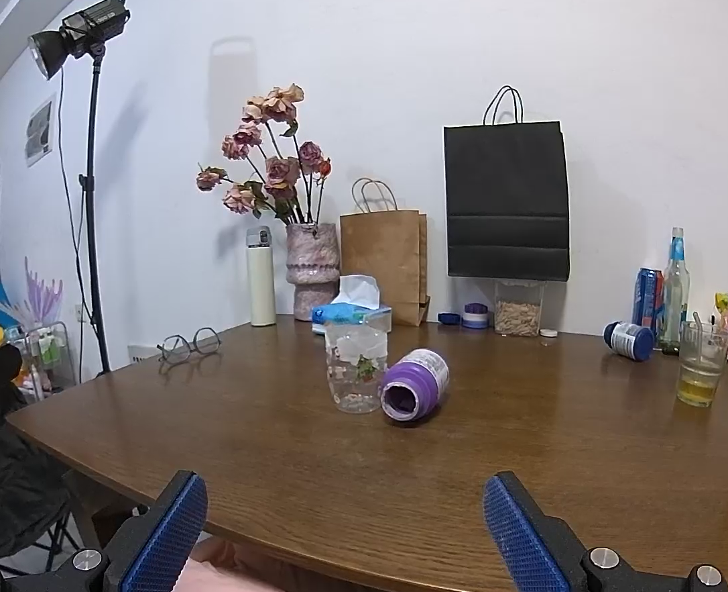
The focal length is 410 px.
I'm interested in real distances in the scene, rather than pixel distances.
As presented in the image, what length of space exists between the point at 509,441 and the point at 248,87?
47.23 inches

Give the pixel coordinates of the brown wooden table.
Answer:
[480, 472]

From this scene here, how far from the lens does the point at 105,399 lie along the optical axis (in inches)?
19.61

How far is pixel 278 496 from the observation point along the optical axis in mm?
295

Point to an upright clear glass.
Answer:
[356,369]

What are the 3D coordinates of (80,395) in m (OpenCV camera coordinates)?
(-0.438, 0.136, 0.512)

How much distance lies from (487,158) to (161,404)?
0.746 meters

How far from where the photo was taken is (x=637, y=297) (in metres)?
0.793

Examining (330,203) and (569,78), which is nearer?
(569,78)

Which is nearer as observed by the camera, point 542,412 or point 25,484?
point 542,412

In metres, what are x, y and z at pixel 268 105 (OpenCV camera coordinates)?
(-0.185, -0.391, 0.754)

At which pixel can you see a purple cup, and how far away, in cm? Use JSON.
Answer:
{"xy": [414, 386], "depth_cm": 40.9}

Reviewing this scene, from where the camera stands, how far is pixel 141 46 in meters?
1.279

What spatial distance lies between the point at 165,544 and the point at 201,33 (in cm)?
157.3

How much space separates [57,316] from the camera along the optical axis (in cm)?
168.2

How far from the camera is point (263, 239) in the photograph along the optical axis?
94.9 centimetres

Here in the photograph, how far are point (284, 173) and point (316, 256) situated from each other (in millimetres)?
217

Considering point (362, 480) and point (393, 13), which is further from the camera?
point (393, 13)

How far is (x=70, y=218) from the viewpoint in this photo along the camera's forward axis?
1553mm

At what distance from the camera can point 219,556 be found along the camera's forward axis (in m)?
0.371
